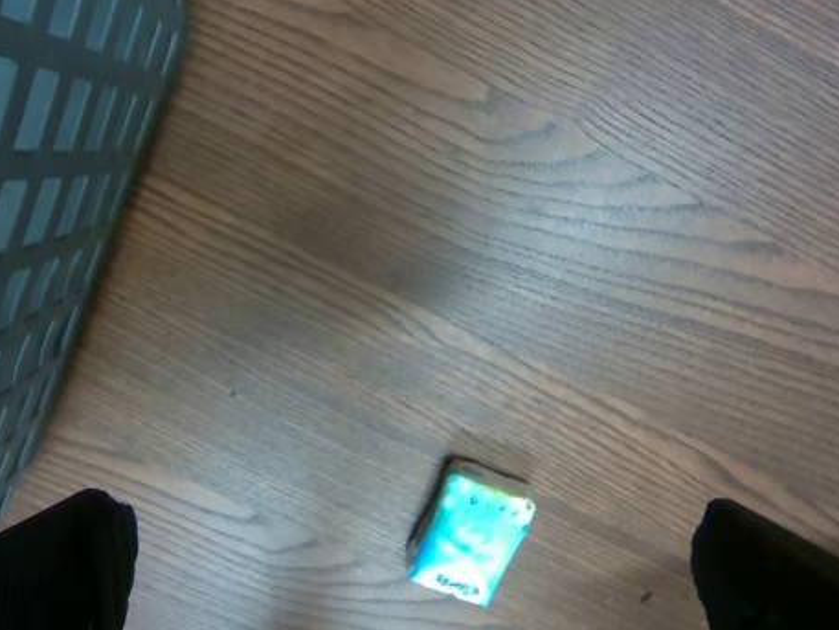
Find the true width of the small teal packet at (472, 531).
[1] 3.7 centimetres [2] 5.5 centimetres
[2]
